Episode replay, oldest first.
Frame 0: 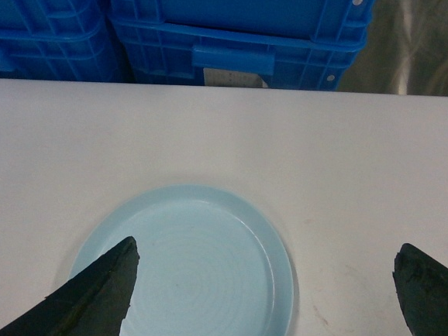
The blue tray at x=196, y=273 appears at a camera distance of two hundred seventy millimetres.
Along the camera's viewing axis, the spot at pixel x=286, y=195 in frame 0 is three hundred seventeen millimetres out.
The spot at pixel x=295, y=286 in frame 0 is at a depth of two hundred sixty-six millimetres.
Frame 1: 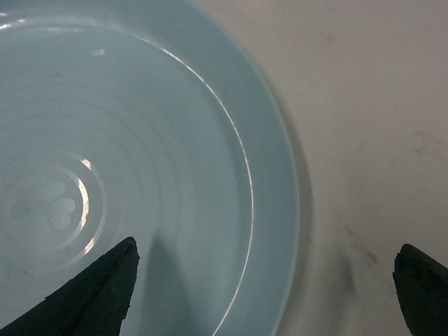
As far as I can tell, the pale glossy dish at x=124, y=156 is one hundred twenty-one millimetres from the camera.
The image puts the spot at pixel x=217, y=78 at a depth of one hundred twenty-six millimetres.
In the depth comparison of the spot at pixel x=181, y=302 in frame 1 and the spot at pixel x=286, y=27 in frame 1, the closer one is the spot at pixel x=181, y=302 in frame 1.
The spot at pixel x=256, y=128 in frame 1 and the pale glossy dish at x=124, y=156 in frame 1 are fifty-two millimetres apart.
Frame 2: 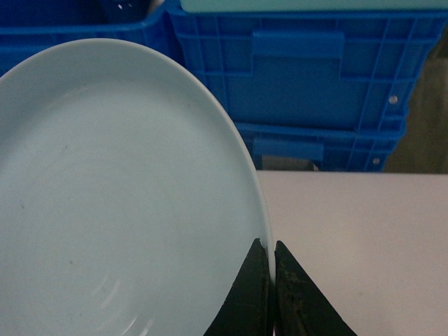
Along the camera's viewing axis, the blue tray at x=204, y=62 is four hundred nine millimetres out.
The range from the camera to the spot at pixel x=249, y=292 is seventy-two millimetres.
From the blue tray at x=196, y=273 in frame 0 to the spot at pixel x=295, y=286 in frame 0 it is eighty-eight millimetres.
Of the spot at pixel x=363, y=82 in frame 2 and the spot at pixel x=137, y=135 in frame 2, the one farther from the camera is the spot at pixel x=363, y=82 in frame 2.
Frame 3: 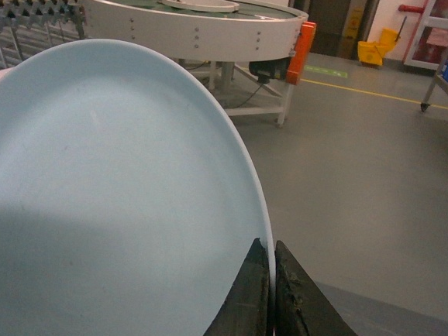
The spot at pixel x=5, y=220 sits one hundred forty-seven millimetres from the camera.
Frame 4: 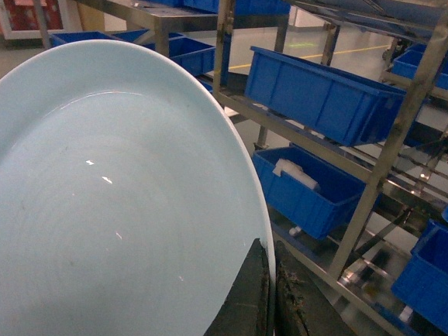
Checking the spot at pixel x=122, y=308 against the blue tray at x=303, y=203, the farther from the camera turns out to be the blue tray at x=303, y=203.
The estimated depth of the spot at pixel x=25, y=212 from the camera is one hundred forty-four millimetres.
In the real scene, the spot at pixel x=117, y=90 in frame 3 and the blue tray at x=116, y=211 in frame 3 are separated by fifty-two millimetres, point to point.
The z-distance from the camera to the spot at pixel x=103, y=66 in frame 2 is one hundred thirty millimetres.
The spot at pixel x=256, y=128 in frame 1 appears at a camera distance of one hundred twenty-two millimetres.
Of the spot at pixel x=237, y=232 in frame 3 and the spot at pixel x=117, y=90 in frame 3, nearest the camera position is the spot at pixel x=237, y=232 in frame 3.
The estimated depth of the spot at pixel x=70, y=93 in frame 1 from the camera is one hundred twenty-seven millimetres.
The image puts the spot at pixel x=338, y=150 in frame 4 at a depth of eight hundred seventy-two millimetres.
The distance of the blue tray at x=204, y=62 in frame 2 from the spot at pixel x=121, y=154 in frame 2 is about three hundred five millimetres.
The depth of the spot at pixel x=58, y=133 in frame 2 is one hundred forty-seven millimetres.
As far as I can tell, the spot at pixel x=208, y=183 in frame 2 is one hundred fifteen millimetres from the camera.
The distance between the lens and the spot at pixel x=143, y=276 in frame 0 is two hundred sixty-eight millimetres.
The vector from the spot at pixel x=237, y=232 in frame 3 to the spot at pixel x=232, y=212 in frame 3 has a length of seven millimetres.
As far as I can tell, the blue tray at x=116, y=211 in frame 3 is one hundred thirty-one millimetres from the camera.
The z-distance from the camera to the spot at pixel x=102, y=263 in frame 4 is one hundred twenty-eight millimetres.
